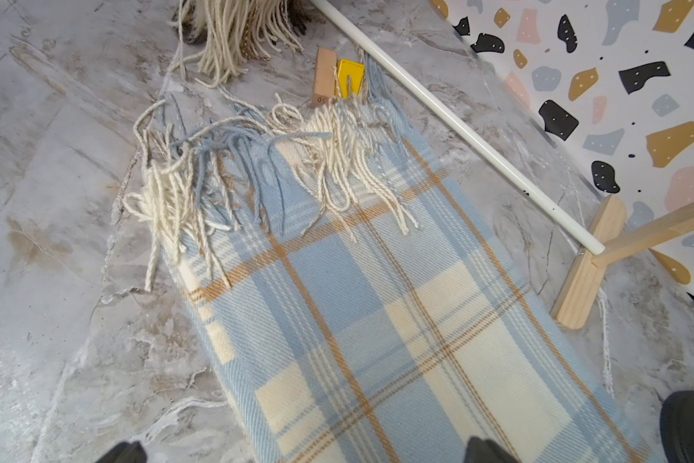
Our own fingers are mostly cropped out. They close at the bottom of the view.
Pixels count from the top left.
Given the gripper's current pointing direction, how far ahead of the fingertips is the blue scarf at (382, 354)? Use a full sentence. The remaining forward travel before the fingers are even with the blue scarf at (382, 354) is 171mm.
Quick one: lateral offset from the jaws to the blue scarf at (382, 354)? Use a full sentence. To line the gripper up with the blue scarf at (382, 354), it needs to move 63mm to the right.
